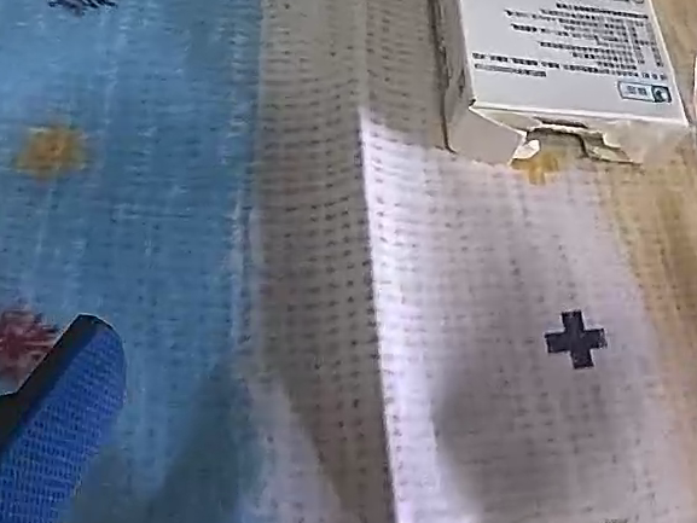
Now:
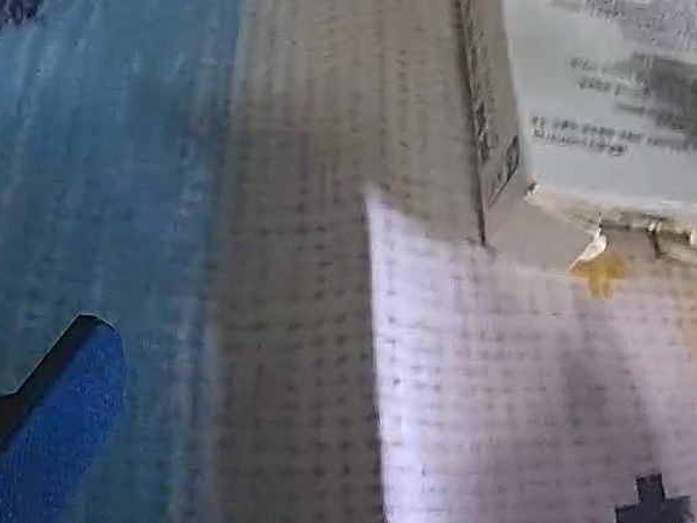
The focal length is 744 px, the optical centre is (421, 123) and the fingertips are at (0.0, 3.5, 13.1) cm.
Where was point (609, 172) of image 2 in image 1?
[533, 91]
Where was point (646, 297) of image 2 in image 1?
[574, 185]
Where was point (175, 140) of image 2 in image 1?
[221, 85]
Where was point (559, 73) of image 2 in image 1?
[497, 20]
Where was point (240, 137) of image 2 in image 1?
[268, 79]
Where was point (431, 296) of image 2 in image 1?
[408, 184]
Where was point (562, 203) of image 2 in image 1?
[497, 115]
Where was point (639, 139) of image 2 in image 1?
[558, 66]
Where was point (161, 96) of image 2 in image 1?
[209, 53]
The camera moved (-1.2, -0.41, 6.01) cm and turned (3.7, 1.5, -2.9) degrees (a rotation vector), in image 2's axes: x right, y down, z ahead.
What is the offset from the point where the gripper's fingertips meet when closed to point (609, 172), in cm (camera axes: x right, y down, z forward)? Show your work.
Match in image 1: (533, 91)
Lens distortion: small
Without the rotation = (533, 91) rotated by (-3.7, -1.5, 2.9) degrees = (513, 144)
Shift in x = 513 - 609 = -96 px
Pixels from centre = 513 - 421 = 92 px
Depth = (focal length * move right - pixels from centre * move ahead) / shift = (744 * (-1.2) - 92 * 6.01) / (-96) = (-892.8 - 552.92) / (-96) = -1445.72 / (-96) = 15.1 cm
Right of the camera = (x - centre x) * depth / focal length = (609 - 421) * 15.1 / 744 = 3.8 cm
Down from the camera = (y - centre y) * depth / focal length = (172 - 123) * 15.1 / 744 = 1.0 cm
Offset = (right, down, depth) - fingertips = (3.8, 1.0, 15.1) - (0.0, 3.5, 13.1) = (3.8, -2.5, 2.0) cm
Between the fingers? no
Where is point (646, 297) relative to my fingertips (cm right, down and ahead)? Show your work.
Match in image 1: (574, 185)
Lens distortion: too large to triangulate
Depth: about 15.6 cm
Right of the camera: about 5.0 cm
Down from the camera: about 3.9 cm
Offset = (right, down, depth) - fingertips = (5.0, 3.9, 15.6) - (0.0, 3.5, 13.1) = (5.0, 0.4, 2.5) cm
Between the fingers? no
